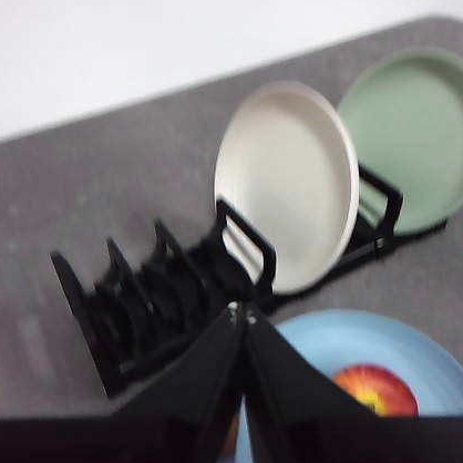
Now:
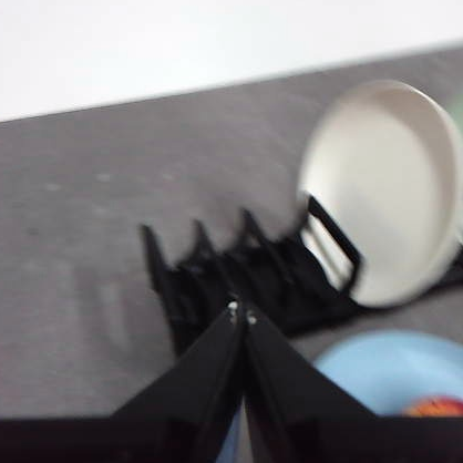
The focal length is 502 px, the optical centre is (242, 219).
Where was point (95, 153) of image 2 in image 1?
[5, 187]
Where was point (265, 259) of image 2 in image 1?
[183, 266]
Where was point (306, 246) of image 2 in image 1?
[226, 247]
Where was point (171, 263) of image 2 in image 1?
[90, 285]
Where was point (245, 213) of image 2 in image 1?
[158, 225]
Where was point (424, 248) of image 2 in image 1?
[328, 231]
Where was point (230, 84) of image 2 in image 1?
[140, 101]
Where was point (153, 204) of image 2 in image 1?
[69, 230]
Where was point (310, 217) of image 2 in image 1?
[227, 219]
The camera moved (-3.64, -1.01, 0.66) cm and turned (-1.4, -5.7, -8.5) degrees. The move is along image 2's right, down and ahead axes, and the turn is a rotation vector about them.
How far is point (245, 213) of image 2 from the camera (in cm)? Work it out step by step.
Same point in image 1: (158, 225)
Lens distortion: small
Without the rotation = (158, 225) rotated by (1.4, 5.7, 8.5) degrees = (209, 204)
Disparity in x = 209 − 245 = -36 px
Pixels from centre = 209 − 242 = -33 px
Depth = (focal length × move right − pixels from centre × move ahead) ÷ disparity = (502 × (-3.64) − (-33) × 0.66) ÷ (-36) = (-1827.28 − (-21.78)) ÷ (-36) = -1805.5 ÷ (-36) = 50.2 cm
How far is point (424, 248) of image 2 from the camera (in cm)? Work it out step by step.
Same point in image 1: (328, 231)
Lens distortion: small
Without the rotation = (328, 231) rotated by (1.4, 5.7, 8.5) degrees = (378, 236)
Disparity in x = 378 − 424 = -46 px
Pixels from centre = 378 − 242 = 136 px
Depth = (focal length × move right − pixels from centre × move ahead) ÷ disparity = (502 × (-3.64) − 136 × 0.66) ÷ (-46) = (-1827.28 − 89.76) ÷ (-46) = -1917.04 ÷ (-46) = 41.7 cm
